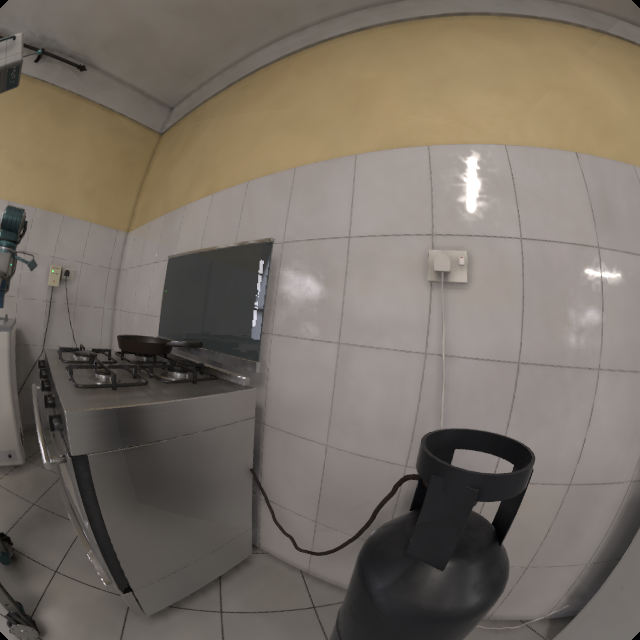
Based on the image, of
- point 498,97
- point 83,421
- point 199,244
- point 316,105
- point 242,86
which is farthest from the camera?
point 242,86

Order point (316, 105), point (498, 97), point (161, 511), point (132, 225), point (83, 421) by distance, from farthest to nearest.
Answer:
1. point (132, 225)
2. point (316, 105)
3. point (498, 97)
4. point (161, 511)
5. point (83, 421)

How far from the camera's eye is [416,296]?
67.8 centimetres

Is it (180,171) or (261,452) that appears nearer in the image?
(261,452)

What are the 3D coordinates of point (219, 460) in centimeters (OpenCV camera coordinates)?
(-29.5, 41.2, 67.9)

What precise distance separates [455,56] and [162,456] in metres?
1.690

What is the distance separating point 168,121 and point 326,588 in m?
3.382

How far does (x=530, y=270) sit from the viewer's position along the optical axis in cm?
53.0

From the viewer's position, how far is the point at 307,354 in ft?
2.703

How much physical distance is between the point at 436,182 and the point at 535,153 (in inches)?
13.84

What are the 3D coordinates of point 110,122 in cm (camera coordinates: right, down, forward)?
(-175.1, -165.1, 132.2)

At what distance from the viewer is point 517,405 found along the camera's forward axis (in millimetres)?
521

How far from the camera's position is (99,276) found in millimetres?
1583

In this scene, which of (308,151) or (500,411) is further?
(308,151)

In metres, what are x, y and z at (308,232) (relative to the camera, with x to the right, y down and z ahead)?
(-0.038, -0.290, 0.860)

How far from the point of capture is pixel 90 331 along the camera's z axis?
1.548 metres

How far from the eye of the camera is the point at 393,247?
0.718 m

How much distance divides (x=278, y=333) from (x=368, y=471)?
1.713ft

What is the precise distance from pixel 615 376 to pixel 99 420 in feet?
3.946

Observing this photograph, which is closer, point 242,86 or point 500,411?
point 500,411

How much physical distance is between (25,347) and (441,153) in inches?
100.64

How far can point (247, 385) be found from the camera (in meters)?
0.822

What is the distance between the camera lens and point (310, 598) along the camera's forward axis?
60.7 cm
